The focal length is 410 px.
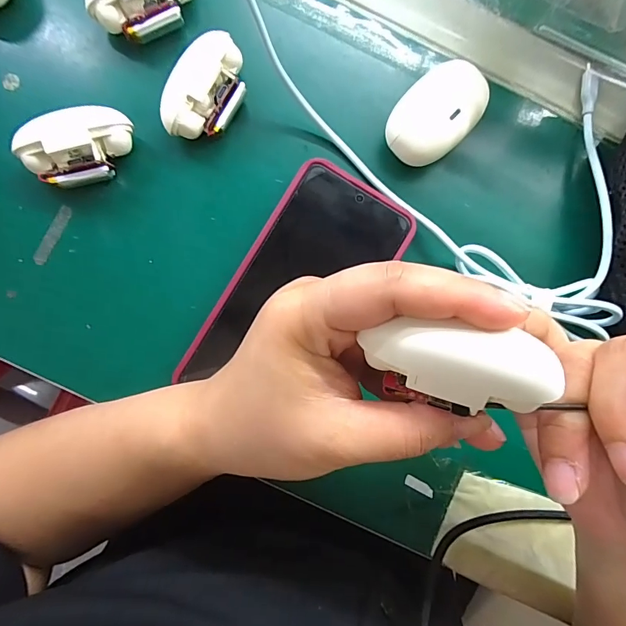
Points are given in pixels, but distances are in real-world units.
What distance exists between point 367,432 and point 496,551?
18.5 centimetres

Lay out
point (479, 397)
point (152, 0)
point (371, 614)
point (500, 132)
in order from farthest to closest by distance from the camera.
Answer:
point (500, 132)
point (152, 0)
point (371, 614)
point (479, 397)

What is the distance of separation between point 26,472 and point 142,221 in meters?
0.153

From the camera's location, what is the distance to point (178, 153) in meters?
0.259

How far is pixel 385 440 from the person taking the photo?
0.473 ft

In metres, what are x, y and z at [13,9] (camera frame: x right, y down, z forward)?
(-0.186, -0.188, 0.252)

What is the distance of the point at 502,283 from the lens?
250 mm

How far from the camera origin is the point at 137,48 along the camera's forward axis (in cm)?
25.8

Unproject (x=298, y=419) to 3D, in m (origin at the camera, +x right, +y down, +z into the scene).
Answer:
(-0.005, 0.038, 0.145)

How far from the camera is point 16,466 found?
213mm

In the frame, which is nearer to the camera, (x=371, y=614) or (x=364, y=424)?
(x=364, y=424)

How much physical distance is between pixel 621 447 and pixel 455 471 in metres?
0.141

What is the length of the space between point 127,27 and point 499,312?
10.33 inches

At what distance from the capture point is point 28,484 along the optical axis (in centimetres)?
20.6

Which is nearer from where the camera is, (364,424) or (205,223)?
(364,424)

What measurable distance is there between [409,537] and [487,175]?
9.37 inches

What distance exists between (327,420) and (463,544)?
0.184m

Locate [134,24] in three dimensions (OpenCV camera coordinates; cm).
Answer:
(-10.5, -17.0, 23.9)

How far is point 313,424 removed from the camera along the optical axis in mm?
145

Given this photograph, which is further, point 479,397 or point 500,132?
point 500,132

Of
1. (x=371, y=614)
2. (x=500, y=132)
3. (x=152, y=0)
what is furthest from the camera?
(x=500, y=132)

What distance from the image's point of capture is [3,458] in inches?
8.66

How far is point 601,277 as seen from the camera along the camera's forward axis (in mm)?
245
